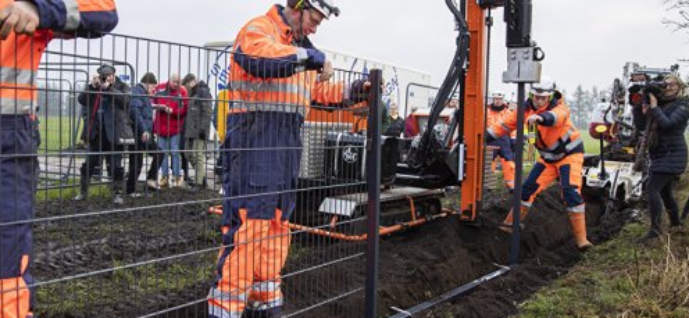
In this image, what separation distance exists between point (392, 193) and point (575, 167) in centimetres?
218

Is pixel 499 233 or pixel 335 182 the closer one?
pixel 335 182

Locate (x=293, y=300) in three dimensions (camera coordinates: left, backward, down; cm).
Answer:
(36, -434, 102)

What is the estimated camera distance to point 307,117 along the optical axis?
3.51 meters

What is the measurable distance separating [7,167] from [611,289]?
4683 mm

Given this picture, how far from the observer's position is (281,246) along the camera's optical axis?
139 inches

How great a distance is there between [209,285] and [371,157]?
1.61 metres

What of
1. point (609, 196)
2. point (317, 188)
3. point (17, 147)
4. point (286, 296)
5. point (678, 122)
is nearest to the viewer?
point (17, 147)

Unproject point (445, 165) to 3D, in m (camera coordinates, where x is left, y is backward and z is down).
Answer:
(-1.20, -7.32, 0.08)

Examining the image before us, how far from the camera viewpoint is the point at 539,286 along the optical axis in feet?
18.6

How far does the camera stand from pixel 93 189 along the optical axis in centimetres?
268

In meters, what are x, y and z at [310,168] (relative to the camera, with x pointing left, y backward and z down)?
(0.23, -4.08, 0.07)

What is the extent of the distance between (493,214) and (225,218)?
6.12m

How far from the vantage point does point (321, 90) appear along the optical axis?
393 cm

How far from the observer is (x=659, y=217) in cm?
742

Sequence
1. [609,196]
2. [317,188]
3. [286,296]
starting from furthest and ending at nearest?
[609,196] > [286,296] > [317,188]

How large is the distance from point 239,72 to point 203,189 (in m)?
0.86

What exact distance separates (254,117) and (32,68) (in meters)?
1.41

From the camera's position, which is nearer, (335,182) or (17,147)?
(17,147)

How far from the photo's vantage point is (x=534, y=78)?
5893mm

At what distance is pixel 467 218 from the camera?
7308mm

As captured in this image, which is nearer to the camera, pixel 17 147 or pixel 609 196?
pixel 17 147

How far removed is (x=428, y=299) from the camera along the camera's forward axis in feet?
17.0
